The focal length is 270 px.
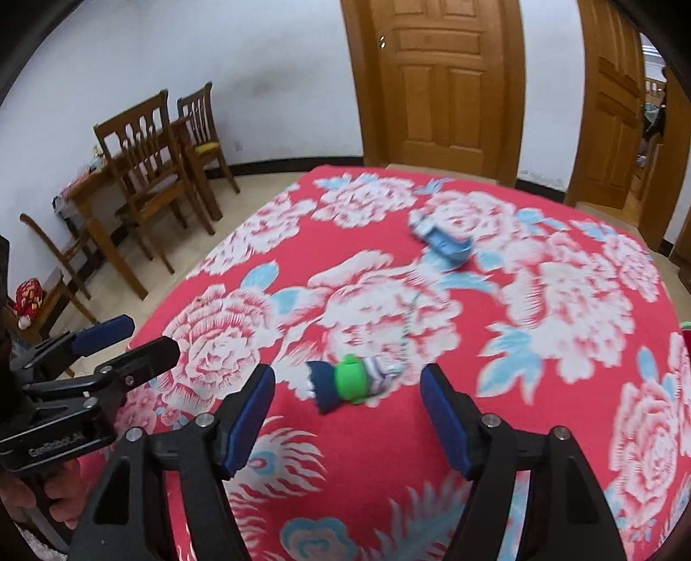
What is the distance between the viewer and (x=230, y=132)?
1.715 meters

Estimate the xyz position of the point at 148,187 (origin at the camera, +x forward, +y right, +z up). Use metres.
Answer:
(0.943, -0.972, 0.554)

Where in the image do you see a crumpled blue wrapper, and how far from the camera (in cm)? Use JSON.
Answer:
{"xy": [445, 244], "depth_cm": 20.2}

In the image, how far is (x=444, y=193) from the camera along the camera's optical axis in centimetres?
28.4

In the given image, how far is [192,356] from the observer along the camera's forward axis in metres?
0.173

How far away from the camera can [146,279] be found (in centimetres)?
122.7

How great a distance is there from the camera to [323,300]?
0.193 m

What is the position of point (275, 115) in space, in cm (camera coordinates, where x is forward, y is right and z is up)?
(149.5, -50.5, 131.9)

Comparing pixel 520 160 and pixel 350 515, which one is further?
pixel 520 160

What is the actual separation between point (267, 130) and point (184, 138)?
0.737 m

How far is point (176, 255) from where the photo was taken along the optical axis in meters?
1.319

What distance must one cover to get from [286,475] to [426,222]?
0.217 metres

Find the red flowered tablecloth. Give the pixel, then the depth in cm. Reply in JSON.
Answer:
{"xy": [539, 389], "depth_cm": 12.3}

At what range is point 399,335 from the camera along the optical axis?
16.5 centimetres

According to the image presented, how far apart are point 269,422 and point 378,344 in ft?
0.266

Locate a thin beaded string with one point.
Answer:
[408, 319]

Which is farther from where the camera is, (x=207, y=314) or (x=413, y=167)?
(x=413, y=167)

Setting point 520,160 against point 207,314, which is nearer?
point 207,314

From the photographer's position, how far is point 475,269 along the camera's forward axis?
195mm

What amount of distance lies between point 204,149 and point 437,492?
1.927m
